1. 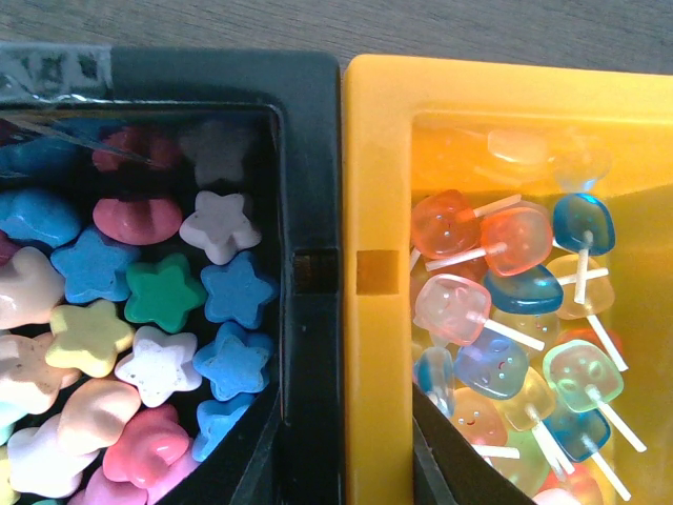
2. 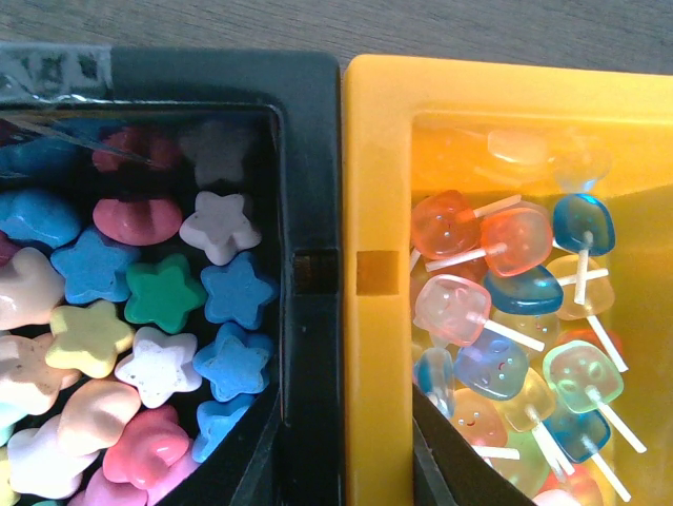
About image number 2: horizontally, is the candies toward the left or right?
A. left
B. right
A
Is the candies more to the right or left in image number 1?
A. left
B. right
A
